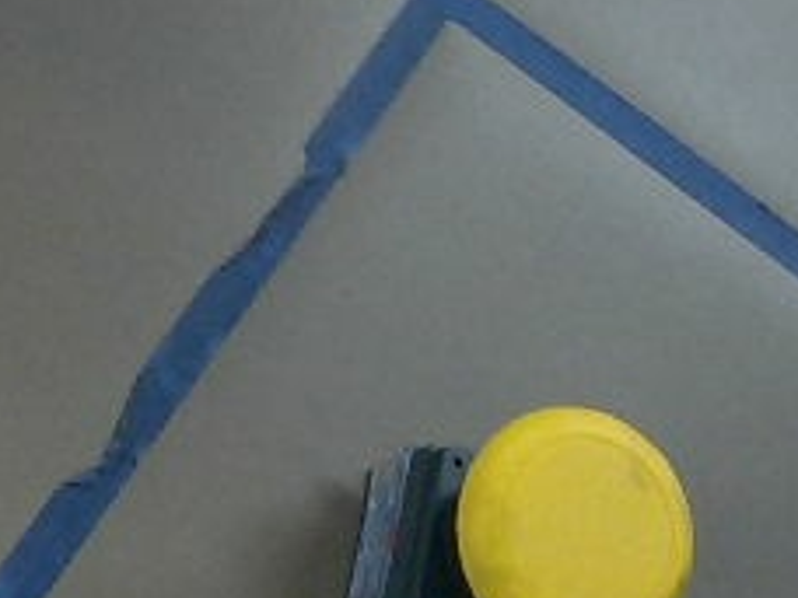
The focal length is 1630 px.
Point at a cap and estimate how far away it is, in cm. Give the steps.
Position in the image: (572, 505)
Endpoints: (460, 535), (691, 535)
Size in the image = 691 - 460 = 231 px
Physical size ≈ 3.6 cm
Distance from the camera = focal length * physical size / size in the image = 1630 * 3.6 / 231 = 25.4 cm
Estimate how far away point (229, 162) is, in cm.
33.3
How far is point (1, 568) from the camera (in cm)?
29.7
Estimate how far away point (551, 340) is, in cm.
34.0
